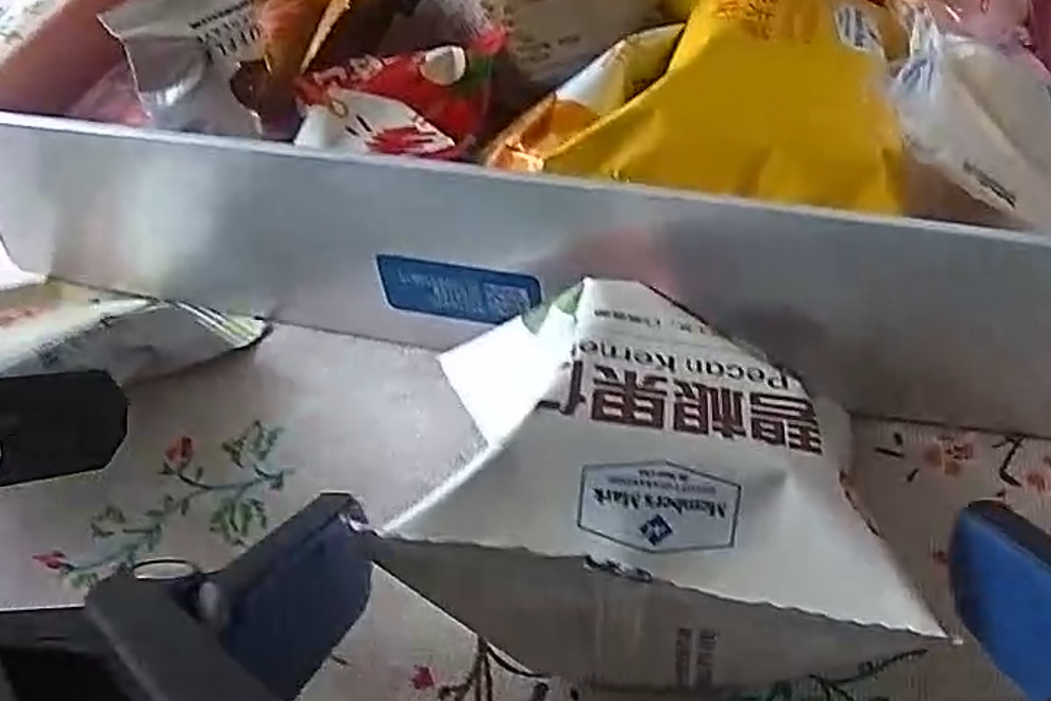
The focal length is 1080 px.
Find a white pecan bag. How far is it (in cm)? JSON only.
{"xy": [669, 480], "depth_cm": 13.5}
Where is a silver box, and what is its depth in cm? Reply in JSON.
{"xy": [741, 299], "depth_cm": 17.9}
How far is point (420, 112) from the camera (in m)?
0.223
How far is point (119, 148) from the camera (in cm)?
18.9
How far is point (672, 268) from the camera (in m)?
0.178
